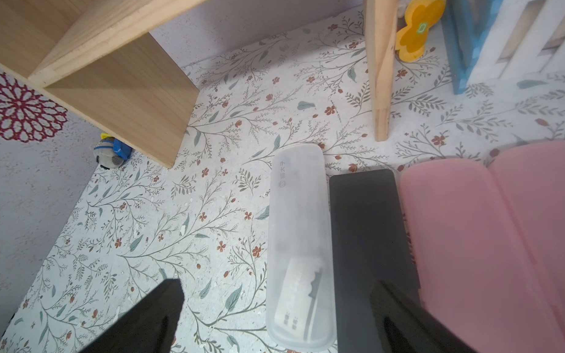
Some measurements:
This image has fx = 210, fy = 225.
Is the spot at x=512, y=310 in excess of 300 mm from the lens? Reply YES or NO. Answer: NO
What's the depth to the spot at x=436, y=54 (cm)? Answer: 28.9 cm
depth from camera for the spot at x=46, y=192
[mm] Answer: 513 mm
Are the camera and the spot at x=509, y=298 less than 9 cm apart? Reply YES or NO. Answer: NO
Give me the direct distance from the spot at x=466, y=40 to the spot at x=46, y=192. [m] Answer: 0.881 m
